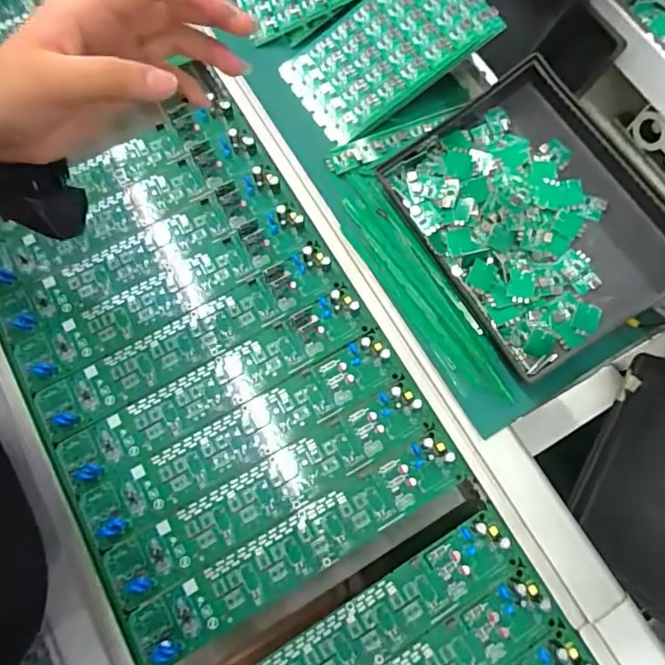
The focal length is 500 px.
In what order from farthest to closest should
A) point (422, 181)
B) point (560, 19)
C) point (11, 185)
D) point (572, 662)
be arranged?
point (560, 19)
point (422, 181)
point (572, 662)
point (11, 185)

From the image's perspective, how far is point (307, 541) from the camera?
39.2 cm

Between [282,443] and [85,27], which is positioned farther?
[282,443]

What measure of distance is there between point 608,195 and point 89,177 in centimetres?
46.8

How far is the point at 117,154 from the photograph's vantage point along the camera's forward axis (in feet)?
1.616

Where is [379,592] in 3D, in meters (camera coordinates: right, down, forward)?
(0.036, 0.198, 0.383)

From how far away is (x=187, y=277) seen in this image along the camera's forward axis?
45.6 cm

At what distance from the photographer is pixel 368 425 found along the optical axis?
420mm

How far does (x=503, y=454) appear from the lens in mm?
406

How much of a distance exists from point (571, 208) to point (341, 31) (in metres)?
0.284

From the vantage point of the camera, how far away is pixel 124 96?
0.773ft

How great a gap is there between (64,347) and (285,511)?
0.235 m

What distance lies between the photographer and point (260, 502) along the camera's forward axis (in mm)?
400

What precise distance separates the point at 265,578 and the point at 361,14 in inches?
20.31

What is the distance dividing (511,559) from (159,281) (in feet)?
1.235

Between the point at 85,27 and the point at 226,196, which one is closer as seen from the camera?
the point at 85,27

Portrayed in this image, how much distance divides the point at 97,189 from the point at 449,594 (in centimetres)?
46.9

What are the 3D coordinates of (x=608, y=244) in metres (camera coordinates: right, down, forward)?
(0.228, -0.072, 0.414)

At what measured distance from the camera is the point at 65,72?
229 millimetres

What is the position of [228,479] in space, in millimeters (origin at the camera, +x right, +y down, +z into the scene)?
(-84, 118, 405)

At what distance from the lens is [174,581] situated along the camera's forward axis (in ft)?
1.254

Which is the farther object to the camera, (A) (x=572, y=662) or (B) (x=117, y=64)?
(A) (x=572, y=662)

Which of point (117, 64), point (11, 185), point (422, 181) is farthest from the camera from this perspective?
point (422, 181)
